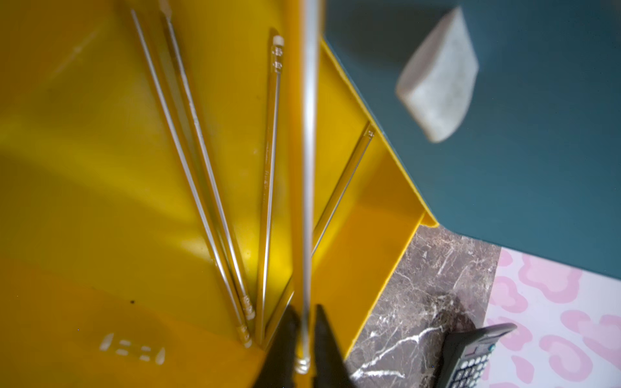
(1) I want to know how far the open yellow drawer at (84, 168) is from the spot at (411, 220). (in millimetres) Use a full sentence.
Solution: A string stretched from the open yellow drawer at (84, 168) to the spot at (411, 220) would measure 175 mm.
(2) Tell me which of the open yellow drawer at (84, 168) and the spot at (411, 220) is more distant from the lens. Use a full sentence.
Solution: In this photo, of the open yellow drawer at (84, 168) and the spot at (411, 220), the more distant one is the spot at (411, 220).
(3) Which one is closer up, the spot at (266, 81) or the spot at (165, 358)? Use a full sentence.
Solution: In the comparison between the spot at (266, 81) and the spot at (165, 358), the closer to the camera is the spot at (165, 358).
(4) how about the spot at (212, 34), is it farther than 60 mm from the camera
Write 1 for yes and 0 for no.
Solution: 1
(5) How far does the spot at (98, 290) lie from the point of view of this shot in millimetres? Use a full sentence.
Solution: The spot at (98, 290) is at a depth of 112 mm.
